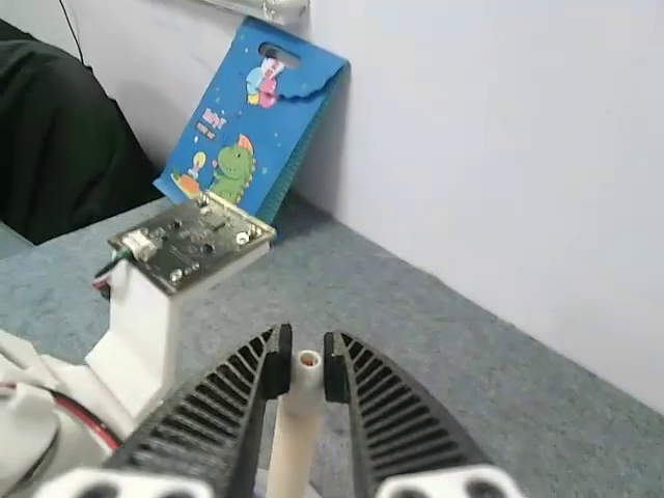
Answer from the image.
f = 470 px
(1) What's the distance to the white pen at (300, 405) from the camera position, in centimetres? Roughly is fine.
Solution: Approximately 13 cm.
(2) Distance of the point at (239, 76) relative to the blue gift bag at (254, 125), in centimetres? Roughly is fine.
Solution: Approximately 8 cm.
(3) Along the viewing direction, how far away is the blue gift bag at (254, 125), in centimetres? Roughly is fine.
Solution: Approximately 59 cm.
(4) Looking at this photo, would you say the point at (499, 29) is nearer to the camera than the point at (239, 76)? Return a boolean.
Solution: True
(5) I want to know how far the point at (139, 37) is from the white pen at (300, 405). I need it in centimetres. Roughly is fine.
Solution: Approximately 93 cm.
